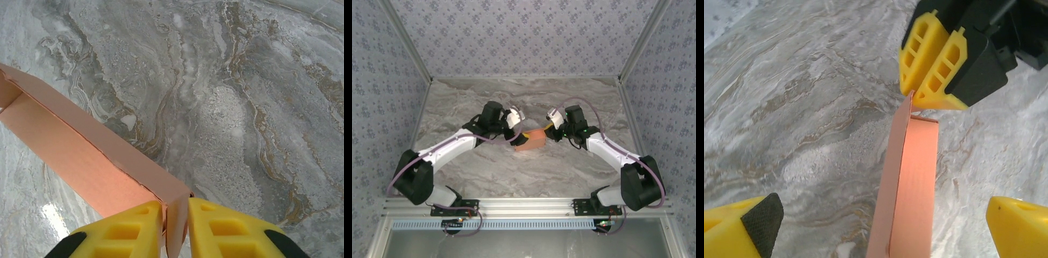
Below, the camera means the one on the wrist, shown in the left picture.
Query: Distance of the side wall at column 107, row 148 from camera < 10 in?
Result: Yes.
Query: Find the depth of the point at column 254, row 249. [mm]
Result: Roughly 58 mm.
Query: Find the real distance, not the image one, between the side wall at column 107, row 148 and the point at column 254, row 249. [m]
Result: Roughly 0.075 m.
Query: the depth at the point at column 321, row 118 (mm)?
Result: Roughly 231 mm.
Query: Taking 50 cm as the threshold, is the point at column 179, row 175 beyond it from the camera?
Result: No.
